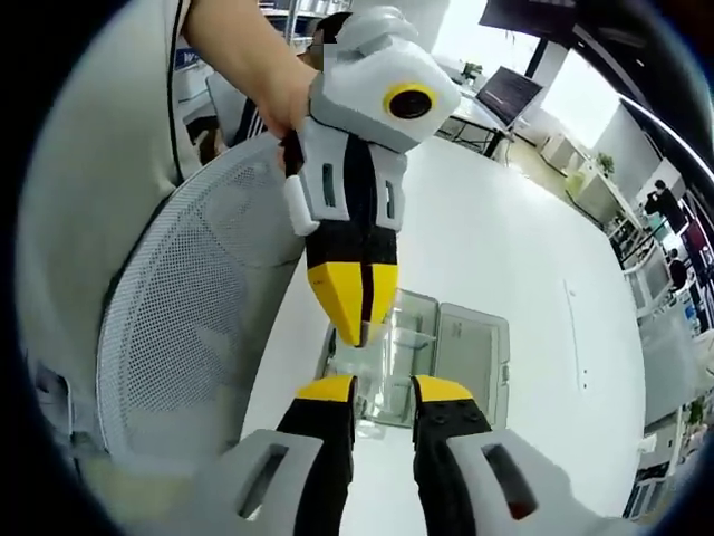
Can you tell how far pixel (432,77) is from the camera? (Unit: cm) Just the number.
8.5
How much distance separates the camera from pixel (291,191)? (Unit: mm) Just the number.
112
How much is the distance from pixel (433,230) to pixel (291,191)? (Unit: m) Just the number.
0.348
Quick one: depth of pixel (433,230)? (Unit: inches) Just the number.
16.7
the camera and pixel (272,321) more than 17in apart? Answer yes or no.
No
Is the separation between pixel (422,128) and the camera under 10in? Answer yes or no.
Yes
